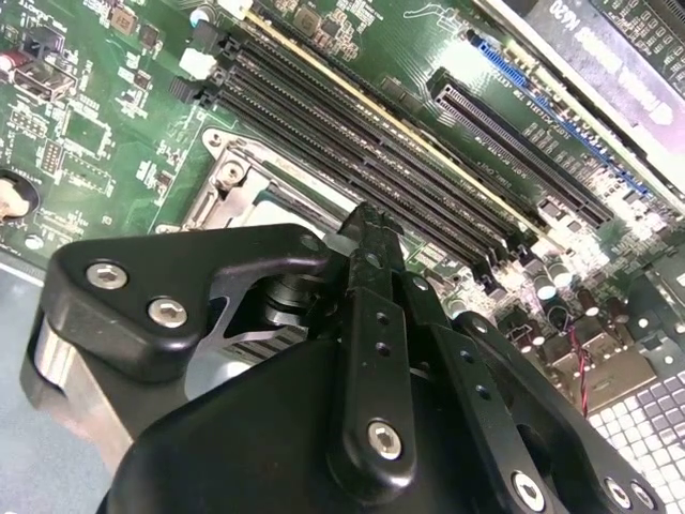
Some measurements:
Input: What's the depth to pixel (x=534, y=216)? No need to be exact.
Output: Looks like 7 inches.
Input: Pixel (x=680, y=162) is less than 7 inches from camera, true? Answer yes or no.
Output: Yes
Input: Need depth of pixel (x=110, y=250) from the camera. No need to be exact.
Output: That's 3 inches.
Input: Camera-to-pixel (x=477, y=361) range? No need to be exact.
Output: I'd say 4 inches.
